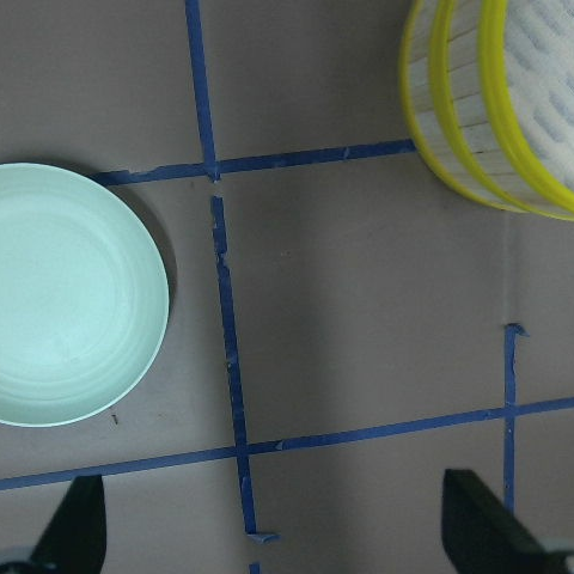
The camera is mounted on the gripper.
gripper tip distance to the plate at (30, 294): 327 millimeters
